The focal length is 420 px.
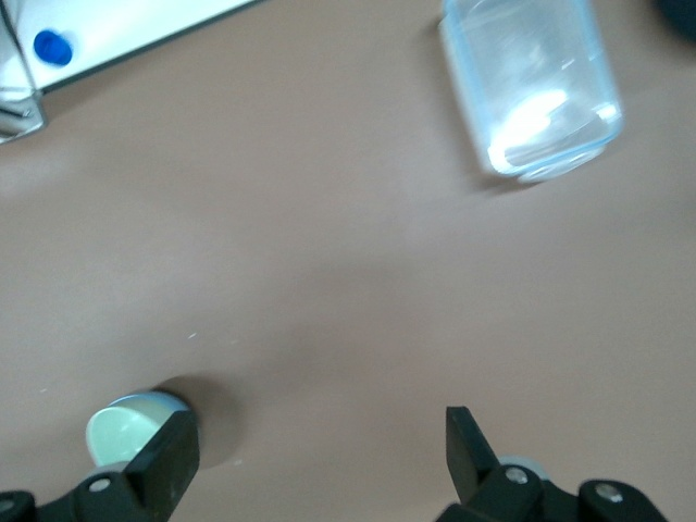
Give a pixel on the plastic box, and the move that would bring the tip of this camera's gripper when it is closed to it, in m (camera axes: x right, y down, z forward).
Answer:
[531,85], offset (0.212, -0.257, 0.301)

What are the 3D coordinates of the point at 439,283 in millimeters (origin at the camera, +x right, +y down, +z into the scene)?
(112, 26, 531)

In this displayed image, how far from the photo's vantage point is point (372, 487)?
56.8cm

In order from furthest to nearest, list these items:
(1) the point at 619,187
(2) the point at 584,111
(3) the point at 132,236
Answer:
(3) the point at 132,236 > (1) the point at 619,187 > (2) the point at 584,111

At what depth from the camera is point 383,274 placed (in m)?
0.537

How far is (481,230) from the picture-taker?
51.9cm

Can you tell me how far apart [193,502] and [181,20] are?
65.2 centimetres

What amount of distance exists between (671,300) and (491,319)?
0.706ft

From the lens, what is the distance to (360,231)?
0.534 metres

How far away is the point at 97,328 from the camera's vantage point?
1.913ft

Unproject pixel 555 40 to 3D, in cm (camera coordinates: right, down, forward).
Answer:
(22.4, -24.3, 45.7)

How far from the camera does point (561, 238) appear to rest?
51.0cm

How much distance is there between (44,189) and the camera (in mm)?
572

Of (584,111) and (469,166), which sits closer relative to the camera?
(584,111)

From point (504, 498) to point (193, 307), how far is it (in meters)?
0.532

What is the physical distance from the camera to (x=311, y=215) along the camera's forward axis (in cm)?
53.8

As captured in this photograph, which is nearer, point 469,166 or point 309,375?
point 469,166

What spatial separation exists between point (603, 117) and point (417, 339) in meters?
0.327
